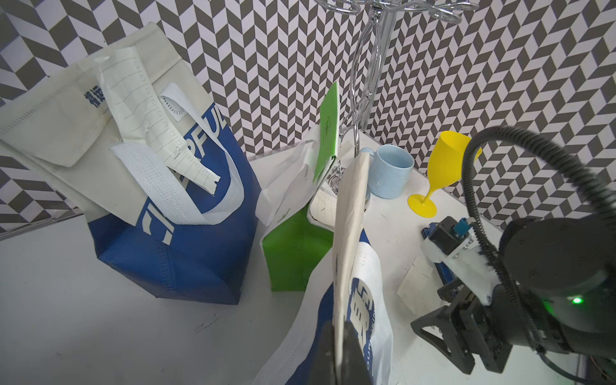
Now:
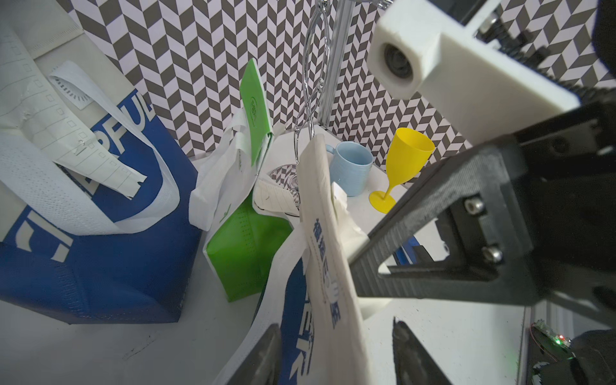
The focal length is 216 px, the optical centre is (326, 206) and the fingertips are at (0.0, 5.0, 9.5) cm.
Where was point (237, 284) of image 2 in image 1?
[281, 277]
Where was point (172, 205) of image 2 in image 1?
[238, 202]
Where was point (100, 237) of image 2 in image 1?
[191, 226]
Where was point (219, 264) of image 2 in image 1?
[270, 256]
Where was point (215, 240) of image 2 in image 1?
[271, 235]
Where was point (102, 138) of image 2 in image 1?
[190, 144]
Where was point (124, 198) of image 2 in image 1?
[208, 195]
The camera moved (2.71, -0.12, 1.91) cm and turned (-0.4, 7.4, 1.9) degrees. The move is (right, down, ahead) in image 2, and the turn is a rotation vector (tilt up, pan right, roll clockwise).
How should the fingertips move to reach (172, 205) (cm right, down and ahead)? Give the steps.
Match in image 1: (238, 202)
Lens distortion: small
Without the rotation = (238, 202) rotated by (0.4, -7.4, -1.9) degrees = (203, 204)
Disparity in x = 203 - 172 = 31 px
Pixels from centre = 203 - 326 = -123 px
Depth = (focal length * move right - pixels from centre * move ahead) / disparity = (216 * 2.71 - (-123) * 1.91) / 31 = (585.36 - (-234.93)) / 31 = 820.29 / 31 = 26.5 cm
Right of the camera ≈ -19.1 cm
Down from the camera ≈ -0.2 cm
Offset = (right, down, depth) - fingertips = (-19.1, -0.2, 26.5) - (0.0, 5.0, 9.5) = (-19.1, -5.2, 17.0) cm
Between the fingers? no
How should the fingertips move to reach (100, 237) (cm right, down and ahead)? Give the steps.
Match in image 1: (191, 226)
Lens distortion: small
Without the rotation = (191, 226) rotated by (0.4, -7.4, -1.9) degrees = (149, 232)
Disparity in x = 149 - 100 = 49 px
Pixels from centre = 149 - 326 = -177 px
Depth = (focal length * move right - pixels from centre * move ahead) / disparity = (216 * 2.71 - (-177) * 1.91) / 49 = (585.36 - (-338.07)) / 49 = 923.43 / 49 = 18.8 cm
Right of the camera ≈ -19.9 cm
Down from the camera ≈ 2.5 cm
Offset = (right, down, depth) - fingertips = (-19.9, 2.5, 18.8) - (0.0, 5.0, 9.5) = (-19.9, -2.5, 9.3) cm
Between the fingers? no
